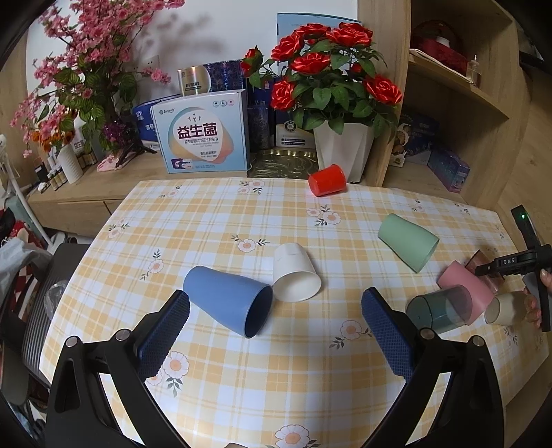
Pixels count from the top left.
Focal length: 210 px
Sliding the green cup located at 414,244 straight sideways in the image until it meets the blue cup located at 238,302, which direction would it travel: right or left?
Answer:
left
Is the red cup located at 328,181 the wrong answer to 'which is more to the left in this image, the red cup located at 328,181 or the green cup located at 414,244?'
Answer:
no
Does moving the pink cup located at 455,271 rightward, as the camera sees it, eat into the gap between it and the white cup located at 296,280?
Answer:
no
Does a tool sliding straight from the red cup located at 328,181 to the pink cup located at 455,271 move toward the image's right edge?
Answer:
yes
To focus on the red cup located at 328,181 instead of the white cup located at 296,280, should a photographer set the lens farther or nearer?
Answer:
farther
